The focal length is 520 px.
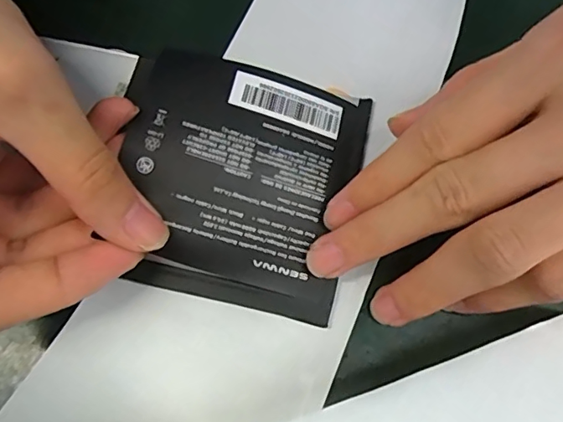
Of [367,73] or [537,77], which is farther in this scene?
[367,73]

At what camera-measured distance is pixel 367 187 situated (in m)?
0.17

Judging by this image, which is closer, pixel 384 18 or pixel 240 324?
pixel 240 324

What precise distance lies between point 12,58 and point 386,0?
0.498 ft

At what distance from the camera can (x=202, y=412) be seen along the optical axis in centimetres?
16.9

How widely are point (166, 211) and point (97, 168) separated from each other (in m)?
0.03

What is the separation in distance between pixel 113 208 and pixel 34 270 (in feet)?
0.10

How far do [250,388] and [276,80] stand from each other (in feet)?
0.36

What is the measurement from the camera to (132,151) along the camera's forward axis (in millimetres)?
175

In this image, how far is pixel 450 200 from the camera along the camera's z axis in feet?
0.48

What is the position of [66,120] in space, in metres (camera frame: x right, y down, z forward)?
(-0.061, -0.026, 0.147)

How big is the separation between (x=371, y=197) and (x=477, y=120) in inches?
1.58

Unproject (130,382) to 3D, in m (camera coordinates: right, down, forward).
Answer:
(-0.050, 0.056, 0.170)

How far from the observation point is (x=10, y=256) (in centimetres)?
16.4

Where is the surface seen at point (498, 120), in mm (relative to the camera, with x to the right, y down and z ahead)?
(60, -25, 142)

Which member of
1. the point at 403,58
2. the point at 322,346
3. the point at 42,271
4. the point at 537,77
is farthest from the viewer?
the point at 403,58

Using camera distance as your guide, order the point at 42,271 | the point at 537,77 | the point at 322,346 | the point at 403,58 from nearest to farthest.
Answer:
the point at 537,77 → the point at 42,271 → the point at 322,346 → the point at 403,58

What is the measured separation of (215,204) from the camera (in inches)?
7.10

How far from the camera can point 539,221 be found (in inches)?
5.04

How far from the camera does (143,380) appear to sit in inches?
6.73

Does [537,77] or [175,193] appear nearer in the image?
[537,77]

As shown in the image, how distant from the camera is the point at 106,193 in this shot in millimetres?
156

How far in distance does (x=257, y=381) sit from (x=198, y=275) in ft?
0.13
